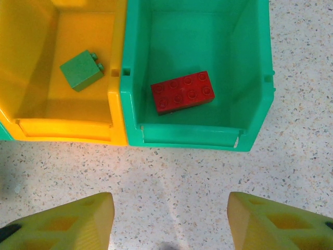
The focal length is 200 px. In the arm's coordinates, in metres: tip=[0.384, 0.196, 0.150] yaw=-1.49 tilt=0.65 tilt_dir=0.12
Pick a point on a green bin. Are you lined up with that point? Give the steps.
Green bin: pixel (263, 62)
Spot straight below the gripper: (174, 181)
Gap right in the picture ≈ 0.074 m
Gap up in the picture ≈ 0.097 m
Picture right, in the arm's axes = (cos(yaw), sin(yaw)) = (cos(-1.49), sin(-1.49)) = (0.081, -0.997)
Picture up, in the arm's axes = (-sin(yaw), cos(yaw)) = (0.997, 0.081)
Move = gap right × picture right + gap up × picture up = 0.074 × (0.081, -0.997) + 0.097 × (0.997, 0.081) = (0.103, -0.066) m
New position = tip + move = (0.384, 0.196) + (0.103, -0.066) = (0.487, 0.130) m
Length of the move = √(0.103² + (-0.066)²) = 0.122 m
Lined up (within 0.02 m)? 0.122 ≥ 0.02, so no
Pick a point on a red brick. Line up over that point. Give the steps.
Red brick: pixel (183, 92)
Spot straight below the gripper: (174, 181)
Gap right in the picture ≈ 0.012 m
Gap up in the picture ≈ 0.094 m
Picture right, in the arm's axes = (cos(yaw), sin(yaw)) = (cos(-1.49), sin(-1.49)) = (0.081, -0.997)
Picture up, in the arm's axes = (-sin(yaw), cos(yaw)) = (0.997, 0.081)
Move = gap right × picture right + gap up × picture up = 0.012 × (0.081, -0.997) + 0.094 × (0.997, 0.081) = (0.095, -0.004) m
New position = tip + move = (0.384, 0.196) + (0.095, -0.004) = (0.479, 0.192) m
Length of the move = √(0.095² + (-0.004)²) = 0.095 m
Lined up before moving (within 0.02 m)? 0.095 ≥ 0.02, so no
